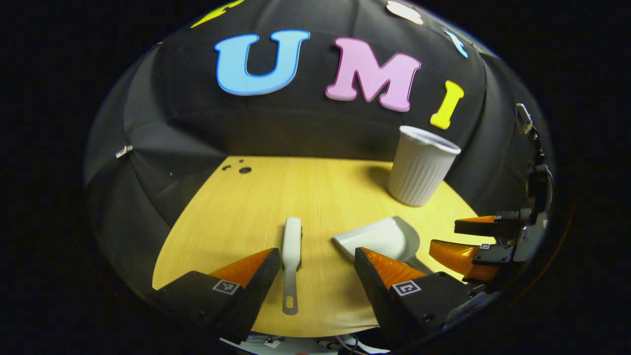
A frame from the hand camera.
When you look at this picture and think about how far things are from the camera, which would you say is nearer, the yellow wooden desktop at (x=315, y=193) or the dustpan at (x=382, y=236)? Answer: the dustpan
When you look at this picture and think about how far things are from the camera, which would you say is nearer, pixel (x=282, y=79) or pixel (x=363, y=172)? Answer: pixel (x=282, y=79)
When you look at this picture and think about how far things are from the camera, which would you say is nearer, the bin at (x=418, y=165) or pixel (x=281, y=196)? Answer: the bin at (x=418, y=165)
